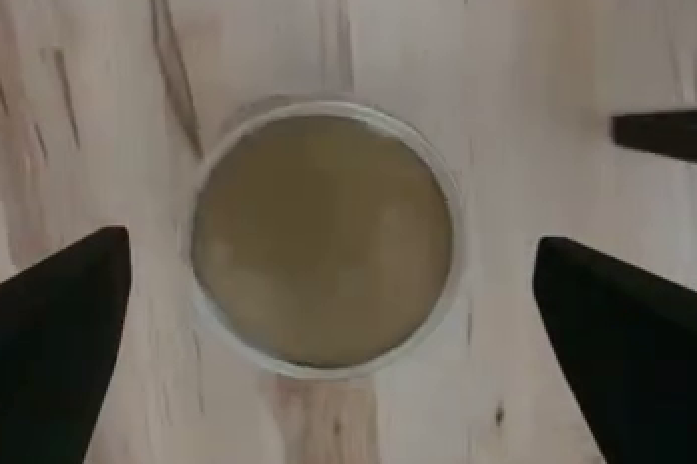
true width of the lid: 6 cm
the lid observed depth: 13 cm
